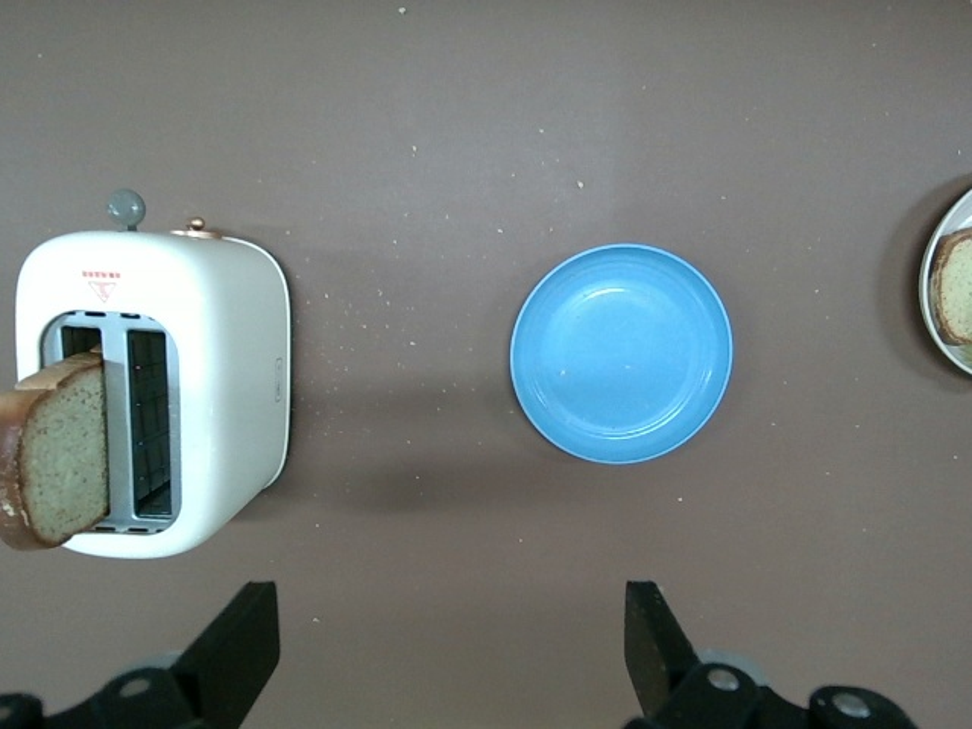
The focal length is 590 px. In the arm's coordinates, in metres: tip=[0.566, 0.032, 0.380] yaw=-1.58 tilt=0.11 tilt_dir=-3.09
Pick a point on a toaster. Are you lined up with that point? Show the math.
Toaster: at (184, 310)
Where the gripper would land: (476, 357)
Offset right in the picture ≈ -0.183 m
Offset up in the picture ≈ 0.063 m
Picture right, in the arm's axes = (cos(yaw), sin(yaw)) = (cos(-1.58), sin(-1.58)) = (-0.009, -1.000)
Picture up, in the arm's axes = (-sin(yaw), cos(yaw)) = (1.000, -0.009)
Move = offset right × picture right + offset up × picture up = -0.183 × (-0.009, -1.000) + 0.063 × (1.000, -0.009) = (0.065, 0.182) m
Target = tip + move = (0.566, 0.032) + (0.065, 0.182) = (0.631, 0.214) m
Length of the move = √(0.065² + 0.182²) = 0.193 m
Lined up (within 0.02 m)? 0.193 ≥ 0.02, so no
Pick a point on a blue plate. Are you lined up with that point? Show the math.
Blue plate: at (623, 334)
Where the gripper would land: (476, 357)
Offset right in the picture ≈ 0.134 m
Offset up in the picture ≈ 0.019 m
Picture right, in the arm's axes = (cos(yaw), sin(yaw)) = (cos(-1.58), sin(-1.58)) = (-0.009, -1.000)
Picture up, in the arm's axes = (-sin(yaw), cos(yaw)) = (1.000, -0.009)
Move = offset right × picture right + offset up × picture up = 0.134 × (-0.009, -1.000) + 0.019 × (1.000, -0.009) = (0.018, -0.134) m
Target = tip + move = (0.566, 0.032) + (0.018, -0.134) = (0.584, -0.102) m
Length of the move = √(0.018² + (-0.134)²) = 0.135 m
Lined up (within 0.02 m)? 0.135 ≥ 0.02, so no
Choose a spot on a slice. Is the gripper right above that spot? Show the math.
Slice: at (52, 416)
Where the gripper would land: (476, 357)
Offset right in the picture ≈ -0.242 m
Offset up in the picture ≈ 0.008 m (as if seen from straight overhead; perspective puts the point's pixel below the landing spot)
Picture right, in the arm's axes = (cos(yaw), sin(yaw)) = (cos(-1.58), sin(-1.58)) = (-0.009, -1.000)
Picture up, in the arm's axes = (-sin(yaw), cos(yaw)) = (1.000, -0.009)
Move = offset right × picture right + offset up × picture up = -0.242 × (-0.009, -1.000) + 0.008 × (1.000, -0.009) = (0.010, 0.242) m
Target = tip + move = (0.566, 0.032) + (0.010, 0.242) = (0.576, 0.274) m
Length of the move = √(0.010² + 0.242²) = 0.242 m
Lined up (within 0.02 m)? 0.242 ≥ 0.02, so no
